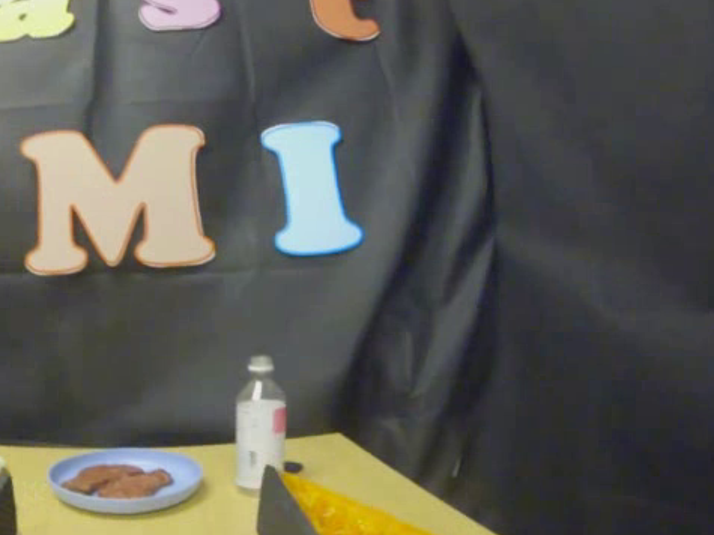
What depth would a depth sensor at the camera report for the blue plate at (128, 478)?
A) 10 inches B) 6 inches C) 19 inches D) 35 inches
C) 19 inches
Depth to pixel (296, 143), please.
A) 7 inches B) 37 inches C) 12 inches D) 21 inches
B) 37 inches
What distance separates pixel (450, 517) from the camera?
A) 5 inches B) 3 inches C) 10 inches D) 19 inches
D) 19 inches
So how far away from us is pixel (424, 275) in this picture?
A) 22 inches B) 38 inches
B) 38 inches
